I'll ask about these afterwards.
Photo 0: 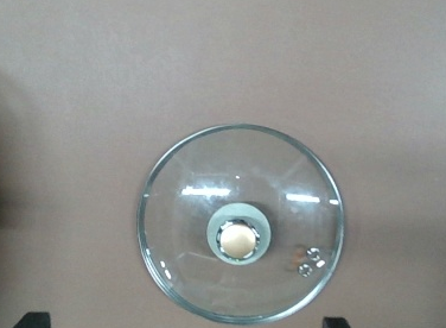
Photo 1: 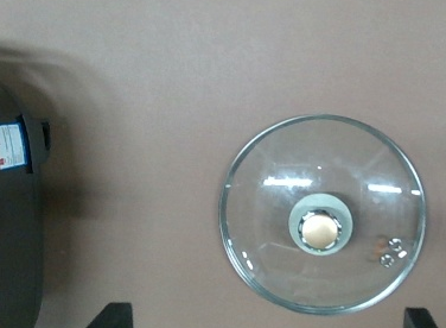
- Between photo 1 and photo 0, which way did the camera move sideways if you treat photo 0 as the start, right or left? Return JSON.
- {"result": "left"}
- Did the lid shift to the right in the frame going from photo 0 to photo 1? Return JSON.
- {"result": "yes"}
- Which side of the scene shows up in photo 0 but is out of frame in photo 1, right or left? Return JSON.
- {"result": "right"}
